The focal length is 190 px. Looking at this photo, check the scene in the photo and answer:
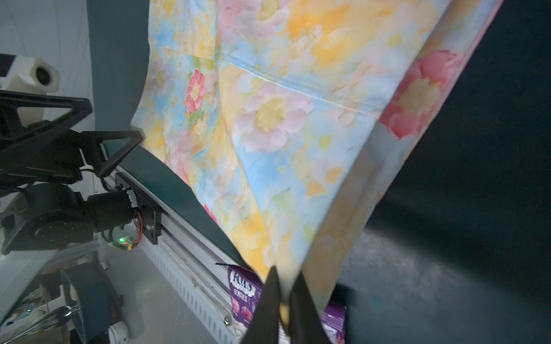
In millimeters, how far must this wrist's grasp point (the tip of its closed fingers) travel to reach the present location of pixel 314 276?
17

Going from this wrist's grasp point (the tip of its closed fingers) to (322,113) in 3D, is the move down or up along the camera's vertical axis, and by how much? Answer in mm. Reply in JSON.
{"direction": "up", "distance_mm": 76}

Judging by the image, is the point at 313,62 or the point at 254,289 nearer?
the point at 313,62

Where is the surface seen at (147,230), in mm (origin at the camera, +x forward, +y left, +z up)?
(353, 247, -107)

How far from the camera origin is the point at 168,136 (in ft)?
0.81

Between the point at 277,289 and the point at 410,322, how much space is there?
117mm

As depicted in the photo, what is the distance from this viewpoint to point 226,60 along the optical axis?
151mm

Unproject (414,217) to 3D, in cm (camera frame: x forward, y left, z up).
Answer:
(12.3, -8.4, -3.0)

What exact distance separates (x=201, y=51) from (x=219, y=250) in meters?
0.22

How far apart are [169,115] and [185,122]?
41 mm

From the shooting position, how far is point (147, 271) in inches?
15.66

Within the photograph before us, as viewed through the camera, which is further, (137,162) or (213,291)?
(137,162)

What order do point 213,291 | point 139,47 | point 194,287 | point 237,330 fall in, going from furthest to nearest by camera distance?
1. point 139,47
2. point 194,287
3. point 213,291
4. point 237,330

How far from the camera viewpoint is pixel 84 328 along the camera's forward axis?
52.0 cm

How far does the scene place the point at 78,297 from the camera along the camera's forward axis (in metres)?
0.53

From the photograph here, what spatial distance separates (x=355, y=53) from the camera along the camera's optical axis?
96 mm

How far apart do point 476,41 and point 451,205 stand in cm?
8.1

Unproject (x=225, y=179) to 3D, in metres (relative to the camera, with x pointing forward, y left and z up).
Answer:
(0.177, 0.052, -0.010)

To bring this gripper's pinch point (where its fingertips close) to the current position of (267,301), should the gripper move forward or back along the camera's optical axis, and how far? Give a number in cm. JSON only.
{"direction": "back", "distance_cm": 2.6}

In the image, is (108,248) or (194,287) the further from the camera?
(108,248)

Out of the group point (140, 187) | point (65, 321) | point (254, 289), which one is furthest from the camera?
point (65, 321)

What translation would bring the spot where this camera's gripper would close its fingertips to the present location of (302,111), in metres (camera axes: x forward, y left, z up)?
(0.010, -0.012, 0.079)

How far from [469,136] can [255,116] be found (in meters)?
0.12

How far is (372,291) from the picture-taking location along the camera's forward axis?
5.64 inches

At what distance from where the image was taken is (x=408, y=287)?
129 millimetres

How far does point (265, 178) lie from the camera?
4.09 inches

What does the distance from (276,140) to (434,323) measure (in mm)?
147
